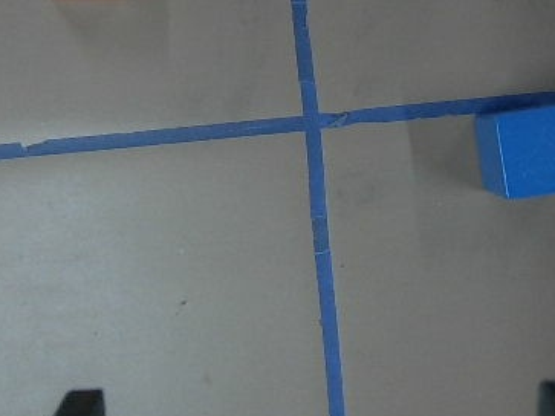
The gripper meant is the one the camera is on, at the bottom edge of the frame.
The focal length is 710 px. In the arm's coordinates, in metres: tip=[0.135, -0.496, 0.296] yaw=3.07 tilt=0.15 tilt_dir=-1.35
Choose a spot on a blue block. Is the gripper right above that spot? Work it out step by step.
Blue block: at (531, 149)
Where the gripper would land: (306, 251)
Gap right in the image: about 0.128 m
Gap up in the image: about 0.062 m
Image right, in the arm's axes = (cos(yaw), sin(yaw)) = (cos(3.07), sin(3.07)) = (-0.997, 0.072)
Image up, in the arm's axes = (-sin(yaw), cos(yaw)) = (-0.072, -0.997)
Move = gap right * image right + gap up * image up = 0.128 * (-0.997, 0.072) + 0.062 * (-0.072, -0.997) = (-0.132, -0.053) m
Target = tip + move = (0.135, -0.496) + (-0.132, -0.053) = (0.003, -0.549) m
Distance to move = sqrt((-0.132)^2 + (-0.053)^2) = 0.142 m
Lined up (within 0.02 m)? 0.142 >= 0.02, so no
